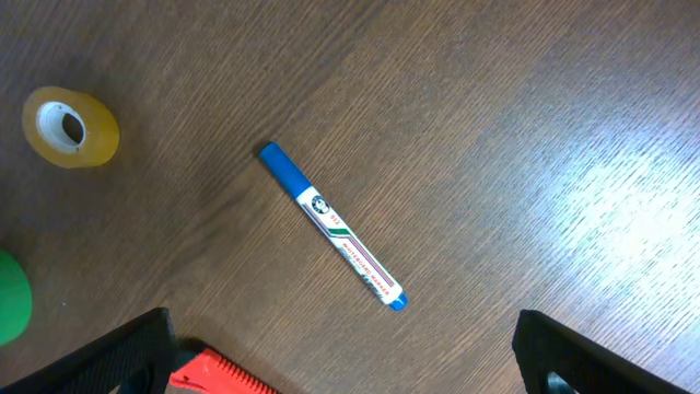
Q: With y pointing up, when moving the mouse from the yellow tape roll at <71, 129> to the green roll at <15, 293>, is the vertical offset positive or negative?
A) positive B) negative
A: B
Q: If someone wants to set a spoon beside the green roll at <15, 293> on the side opposite the gripper, which side, left or right, in the camera's view should they use?
A) right B) left
A: B
